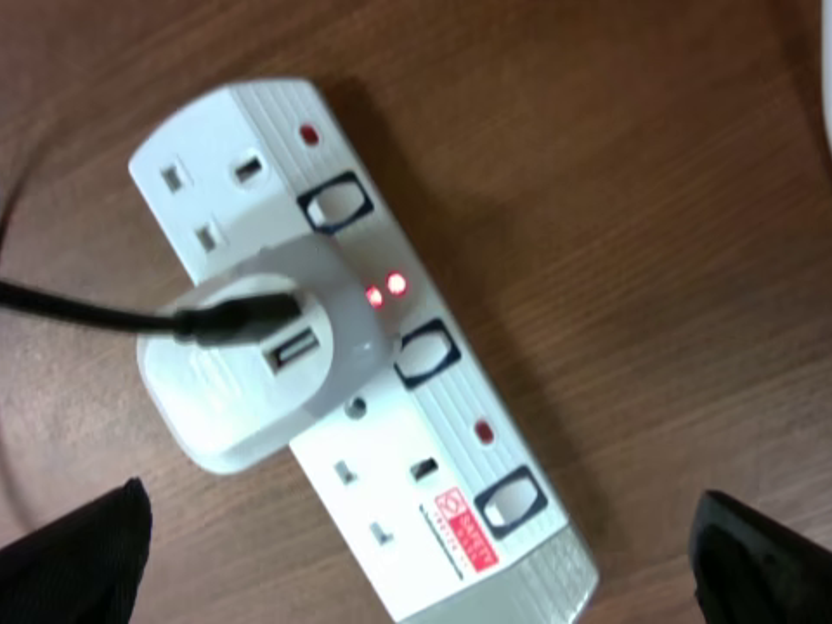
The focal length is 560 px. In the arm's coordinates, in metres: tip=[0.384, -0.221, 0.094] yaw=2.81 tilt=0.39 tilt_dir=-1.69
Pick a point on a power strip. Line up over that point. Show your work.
Power strip: at (416, 460)
Going straight down, the gripper lands at: (444, 412)
Offset right in the image ≈ -0.007 m
Offset up in the image ≈ -0.015 m
Image right, in the arm's axes = (cos(yaw), sin(yaw)) = (cos(2.81), sin(2.81)) = (-0.946, 0.326)
Image up, in the arm's axes = (-sin(yaw), cos(yaw)) = (-0.326, -0.946)
Move = offset right × image right + offset up × image up = -0.007 × (-0.946, 0.326) + (-0.015) × (-0.326, -0.946) = (0.012, 0.012) m
New position = tip + move = (0.384, -0.221) + (0.012, 0.012) = (0.396, -0.209) m
Distance to move = √(0.012² + 0.012²) = 0.017 m
Already lined up (within 0.02 m)? 0.017 < 0.02, so yes
